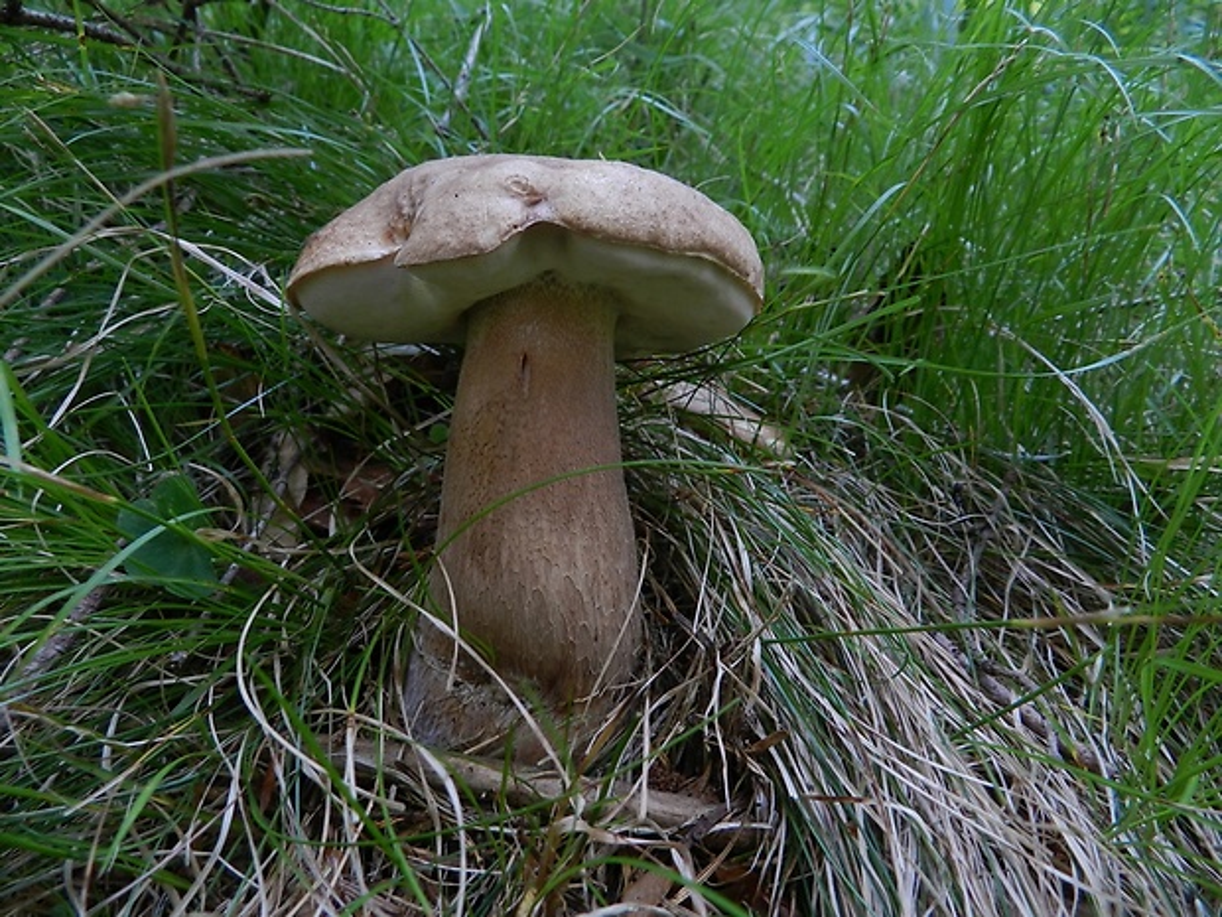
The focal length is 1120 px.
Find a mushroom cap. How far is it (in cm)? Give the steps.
Pixel: (529, 239)
Endpoints: (304, 251), (757, 251)
Size in the image = 757 − 304 = 453 px
Physical size ≈ 10.6 cm
Depth = focal length × physical size ÷ size in the image = 1120 × 10.6 ÷ 453 = 26.2 cm
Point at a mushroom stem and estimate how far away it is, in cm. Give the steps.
Pixel: (533, 525)
Endpoints: (517, 754), (552, 277)
Size in the image = √((552 − 517)² + (754 − 277)²) = 478 px
Physical size ≈ 12.5 cm
Depth = focal length × physical size ÷ size in the image = 1120 × 12.5 ÷ 478 = 29.3 cm
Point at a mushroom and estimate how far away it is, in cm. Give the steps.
Pixel: (531, 405)
Endpoints: (519, 754), (537, 156)
Size in the image = √((537 − 519)² + (754 − 156)²) = 598 px
Physical size ≈ 15.5 cm
Depth = focal length × physical size ÷ size in the image = 1120 × 15.5 ÷ 598 = 29.0 cm
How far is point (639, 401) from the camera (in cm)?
35.6
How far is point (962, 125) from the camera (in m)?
0.368
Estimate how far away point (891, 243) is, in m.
0.389
